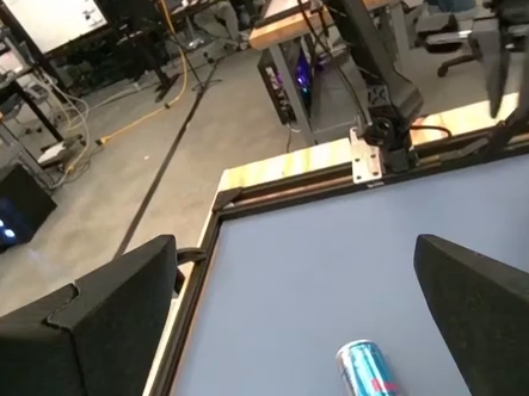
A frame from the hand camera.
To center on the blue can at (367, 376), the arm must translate right.
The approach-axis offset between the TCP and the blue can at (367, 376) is 21 cm.
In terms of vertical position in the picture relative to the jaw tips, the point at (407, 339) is further down.
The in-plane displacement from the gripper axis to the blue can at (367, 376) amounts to 10 cm to the right and 27 cm down.
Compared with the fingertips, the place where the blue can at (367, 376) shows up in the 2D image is lower.
